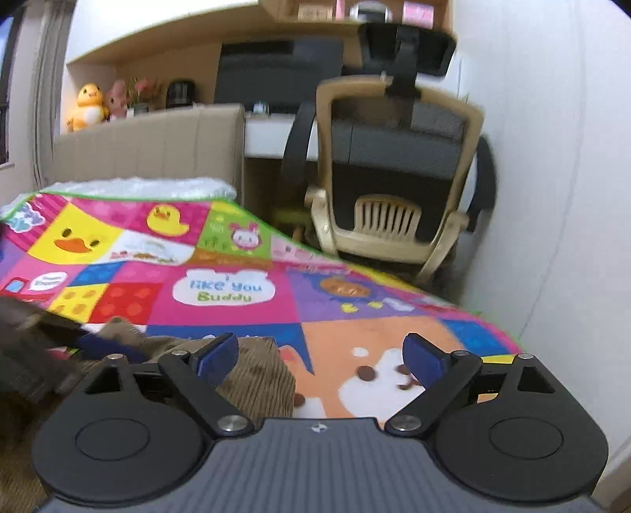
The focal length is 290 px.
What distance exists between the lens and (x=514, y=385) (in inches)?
2.58

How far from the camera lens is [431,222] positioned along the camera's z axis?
2.742 ft

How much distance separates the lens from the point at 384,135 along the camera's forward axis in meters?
0.76

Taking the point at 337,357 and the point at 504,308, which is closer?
the point at 337,357

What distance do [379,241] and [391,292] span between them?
1.339 ft

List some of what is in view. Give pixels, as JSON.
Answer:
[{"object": "garment", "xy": [256, 379]}]

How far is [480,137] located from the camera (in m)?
0.72

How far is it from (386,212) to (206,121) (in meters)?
0.85

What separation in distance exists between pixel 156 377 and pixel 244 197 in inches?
49.28

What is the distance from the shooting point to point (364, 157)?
2.649 ft

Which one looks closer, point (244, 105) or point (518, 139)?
point (518, 139)

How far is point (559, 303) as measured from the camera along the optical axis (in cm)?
40.6

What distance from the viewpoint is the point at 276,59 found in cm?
126.9

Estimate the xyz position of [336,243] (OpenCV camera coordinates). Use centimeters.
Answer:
(4.7, -8.0, 86.0)

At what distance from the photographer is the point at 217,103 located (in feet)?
4.45

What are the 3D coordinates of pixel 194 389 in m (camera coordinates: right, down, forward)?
(-0.033, 0.031, 0.068)

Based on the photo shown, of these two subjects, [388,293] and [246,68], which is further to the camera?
[246,68]

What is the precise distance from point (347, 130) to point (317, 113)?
0.323ft
